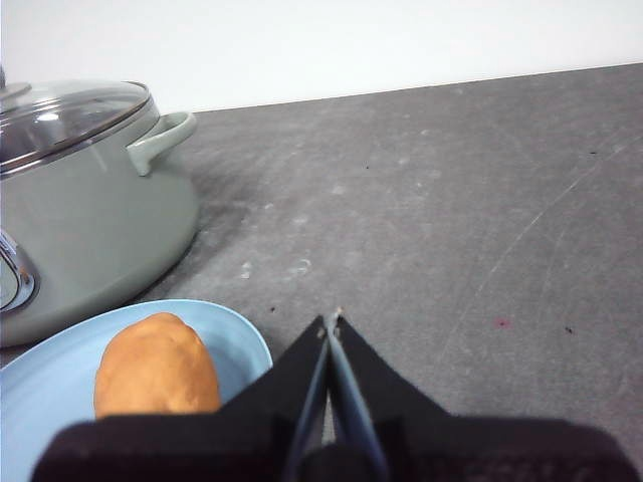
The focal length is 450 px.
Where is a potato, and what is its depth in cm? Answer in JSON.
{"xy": [156, 367], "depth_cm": 22.4}
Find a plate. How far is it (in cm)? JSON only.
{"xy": [59, 363], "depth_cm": 30.7}
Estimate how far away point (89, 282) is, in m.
0.324
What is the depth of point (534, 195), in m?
0.394
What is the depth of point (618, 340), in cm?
25.5
